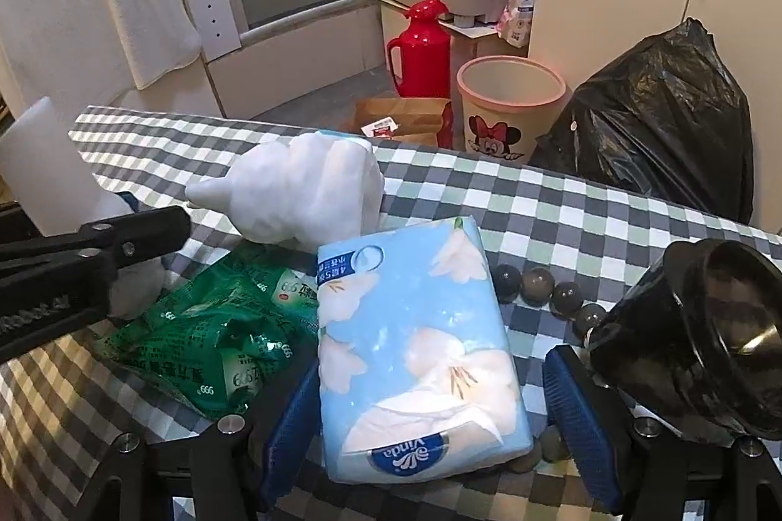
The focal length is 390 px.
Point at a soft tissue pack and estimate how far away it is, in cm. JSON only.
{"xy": [421, 390], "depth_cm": 8.9}
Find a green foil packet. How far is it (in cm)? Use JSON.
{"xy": [213, 339], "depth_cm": 9.8}
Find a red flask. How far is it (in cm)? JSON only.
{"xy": [425, 43], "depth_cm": 77.1}
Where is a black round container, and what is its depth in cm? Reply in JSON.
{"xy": [709, 342], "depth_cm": 7.4}
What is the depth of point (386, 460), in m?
0.079
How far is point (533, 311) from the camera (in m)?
0.135
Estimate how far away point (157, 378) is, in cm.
9.3
